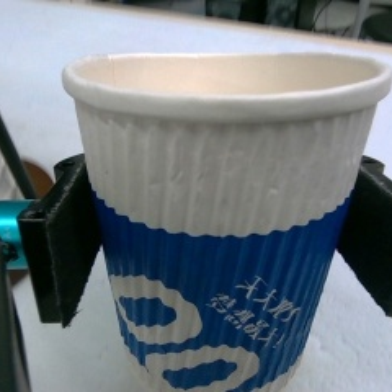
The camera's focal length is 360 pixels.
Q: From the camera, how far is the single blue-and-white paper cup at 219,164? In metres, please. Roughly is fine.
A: ~0.06 metres.
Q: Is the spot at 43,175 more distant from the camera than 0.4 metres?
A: Nope.
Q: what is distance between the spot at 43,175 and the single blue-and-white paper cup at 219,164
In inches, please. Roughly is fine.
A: ~7 inches.
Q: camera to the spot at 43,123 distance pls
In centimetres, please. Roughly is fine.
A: ~26 centimetres.
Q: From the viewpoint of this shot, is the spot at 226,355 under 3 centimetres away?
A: Nope.
